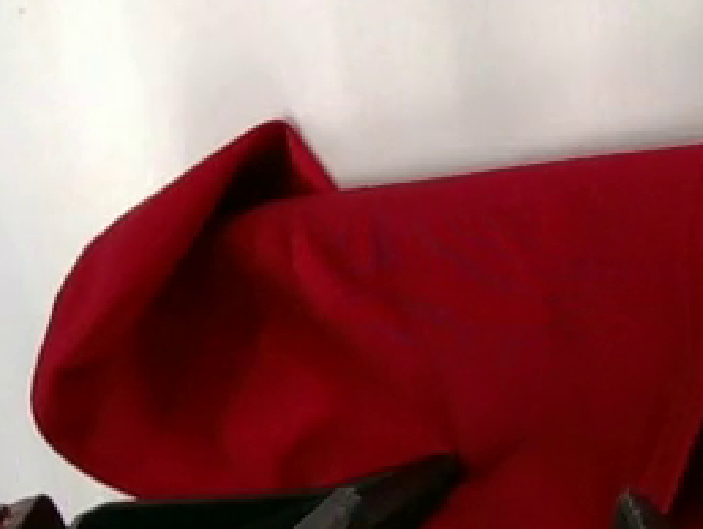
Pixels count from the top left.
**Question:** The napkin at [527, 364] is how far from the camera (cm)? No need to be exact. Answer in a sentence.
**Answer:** The napkin at [527, 364] sits about 21cm away.

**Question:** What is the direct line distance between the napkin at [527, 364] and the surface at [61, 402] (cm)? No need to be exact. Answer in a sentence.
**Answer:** It's about 12cm.

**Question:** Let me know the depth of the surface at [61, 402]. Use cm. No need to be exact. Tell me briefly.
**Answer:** Around 27cm.

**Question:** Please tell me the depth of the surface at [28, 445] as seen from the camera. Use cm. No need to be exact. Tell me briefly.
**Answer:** 57cm, roughly.

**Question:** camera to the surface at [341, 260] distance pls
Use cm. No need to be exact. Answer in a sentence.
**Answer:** Its depth is about 25cm.

